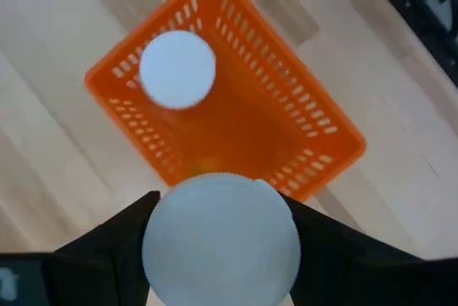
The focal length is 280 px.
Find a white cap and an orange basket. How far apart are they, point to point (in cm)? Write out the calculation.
White cap: pixel (178, 58), depth: about 16.0 cm
Orange basket: pixel (269, 131), depth: about 22.6 cm
Offset in the image plane: about 8.0 cm
Depth offset = 22.6 - 16.0 = 6.6 cm
Distance = sqrt(offset in the image plane^2 + depth offset^2) = sqrt(8.0^2 + 6.6^2) = 10.4 cm
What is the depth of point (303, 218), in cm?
7.8
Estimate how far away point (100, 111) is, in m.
0.234
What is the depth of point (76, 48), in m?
0.232
